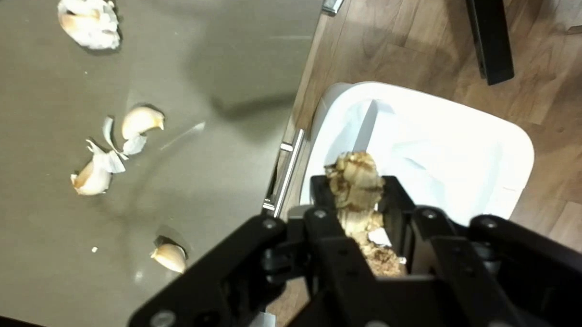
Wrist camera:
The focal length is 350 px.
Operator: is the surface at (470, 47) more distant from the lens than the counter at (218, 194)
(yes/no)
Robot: yes
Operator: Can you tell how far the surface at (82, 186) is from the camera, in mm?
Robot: approx. 264 millimetres
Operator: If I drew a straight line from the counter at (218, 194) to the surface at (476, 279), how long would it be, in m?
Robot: approx. 0.22 metres
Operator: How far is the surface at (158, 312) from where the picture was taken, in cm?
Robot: approx. 8 centimetres
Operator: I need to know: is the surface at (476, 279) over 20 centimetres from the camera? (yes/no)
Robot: no
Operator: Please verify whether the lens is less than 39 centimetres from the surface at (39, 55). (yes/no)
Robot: yes
